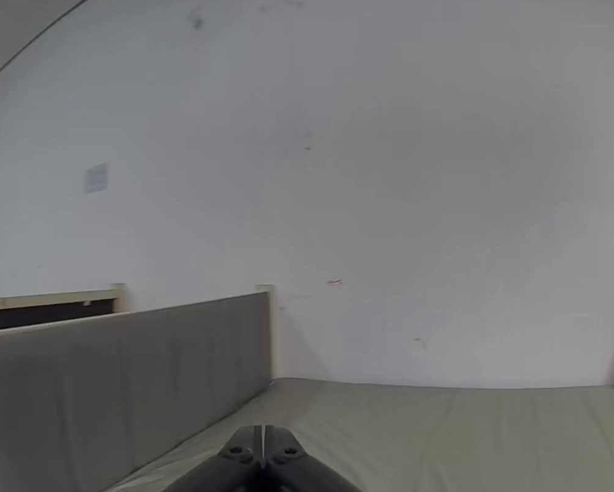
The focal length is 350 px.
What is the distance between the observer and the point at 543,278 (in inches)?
43.56

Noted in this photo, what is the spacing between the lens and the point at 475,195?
120.3 centimetres

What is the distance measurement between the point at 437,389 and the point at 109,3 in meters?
3.091

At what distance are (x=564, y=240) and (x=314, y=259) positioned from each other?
979 millimetres

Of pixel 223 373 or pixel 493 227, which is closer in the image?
pixel 223 373

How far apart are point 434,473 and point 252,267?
1.062m

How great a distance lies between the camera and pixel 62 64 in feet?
6.638

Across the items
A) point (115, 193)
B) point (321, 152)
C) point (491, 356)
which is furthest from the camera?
point (115, 193)

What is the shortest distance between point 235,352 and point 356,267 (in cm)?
55.6

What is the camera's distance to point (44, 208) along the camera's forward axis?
6.403ft

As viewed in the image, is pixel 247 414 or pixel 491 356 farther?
pixel 491 356

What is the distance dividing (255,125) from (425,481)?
1437 mm

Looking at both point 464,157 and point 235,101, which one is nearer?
point 464,157

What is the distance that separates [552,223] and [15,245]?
10.843 ft

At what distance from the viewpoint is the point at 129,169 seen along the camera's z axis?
1699 millimetres

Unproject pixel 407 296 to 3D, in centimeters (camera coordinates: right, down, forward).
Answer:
(37.5, 18.0, 126.3)

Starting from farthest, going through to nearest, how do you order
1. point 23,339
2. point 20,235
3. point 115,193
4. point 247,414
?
point 20,235 > point 115,193 > point 247,414 > point 23,339

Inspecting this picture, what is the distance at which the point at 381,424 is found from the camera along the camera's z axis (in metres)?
0.883

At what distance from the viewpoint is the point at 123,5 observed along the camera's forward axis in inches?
73.10

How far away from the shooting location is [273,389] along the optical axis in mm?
1209

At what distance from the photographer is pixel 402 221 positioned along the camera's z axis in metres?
1.283

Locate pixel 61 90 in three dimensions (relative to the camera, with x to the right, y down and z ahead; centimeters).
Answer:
(-174.6, -120.3, 199.0)

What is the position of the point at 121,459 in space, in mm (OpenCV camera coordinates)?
(-372, 435, 553)
